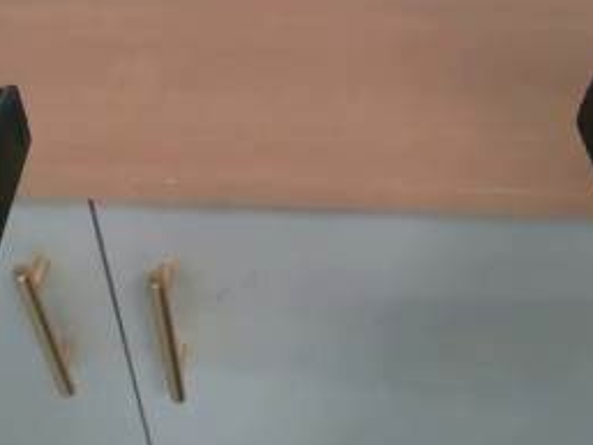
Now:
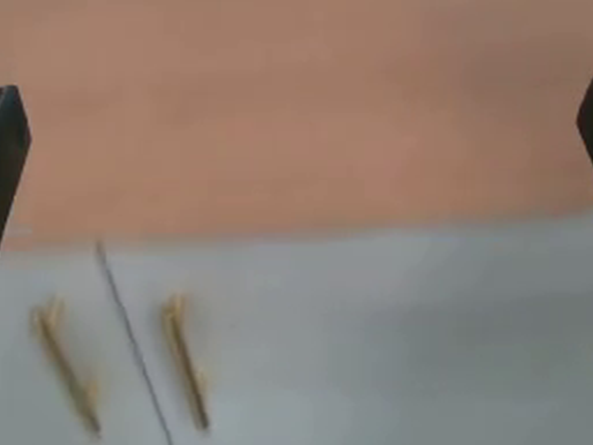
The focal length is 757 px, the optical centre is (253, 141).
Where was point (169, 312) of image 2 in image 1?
[157, 281]
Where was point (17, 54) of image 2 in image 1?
[26, 3]
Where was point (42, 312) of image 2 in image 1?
[27, 270]
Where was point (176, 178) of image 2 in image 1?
[177, 143]
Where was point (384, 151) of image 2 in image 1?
[391, 136]
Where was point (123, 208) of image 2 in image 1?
[120, 168]
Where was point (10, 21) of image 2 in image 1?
out of view
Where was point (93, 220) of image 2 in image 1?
[89, 177]
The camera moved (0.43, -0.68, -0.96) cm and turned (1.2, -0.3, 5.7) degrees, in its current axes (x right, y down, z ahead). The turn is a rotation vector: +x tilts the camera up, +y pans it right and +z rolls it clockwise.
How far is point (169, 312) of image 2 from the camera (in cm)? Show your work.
Same point in image 1: (157, 281)
Lens distortion: small
Corrected for the turn = (157, 281) rotated by (-1.2, 0.3, -5.7) degrees = (176, 306)
Parallax in x = 176 - 169 = 7 px, too small to triangulate
Estimated depth ≈ 47.1 cm
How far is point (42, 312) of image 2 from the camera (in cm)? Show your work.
Same point in image 1: (27, 270)
Lens distortion: small
Corrected for the turn = (27, 270) rotated by (-1.2, 0.3, -5.7) degrees = (45, 308)
Parallax in y = 308 - 312 = -4 px, too small to triangulate
Estimated depth ≈ 47.2 cm
